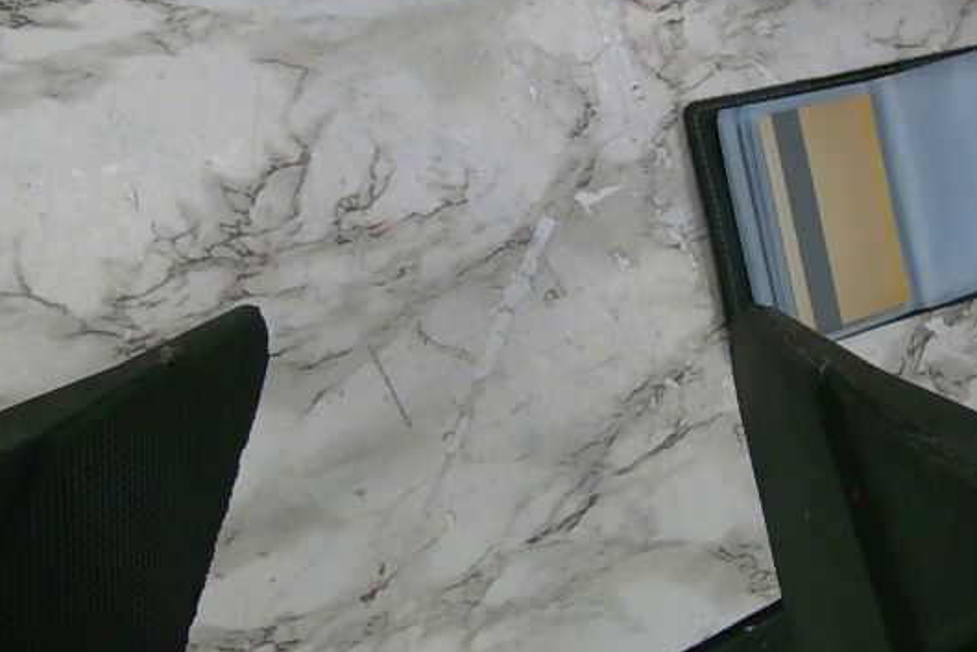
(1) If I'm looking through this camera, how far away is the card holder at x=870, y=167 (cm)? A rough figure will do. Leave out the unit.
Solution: 32
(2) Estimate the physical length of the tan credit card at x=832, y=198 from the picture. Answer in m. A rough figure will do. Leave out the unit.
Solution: 0.09
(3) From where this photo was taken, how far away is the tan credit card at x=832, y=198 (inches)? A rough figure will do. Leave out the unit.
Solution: 12
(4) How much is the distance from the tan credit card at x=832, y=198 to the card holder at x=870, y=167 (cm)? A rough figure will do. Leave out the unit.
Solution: 2
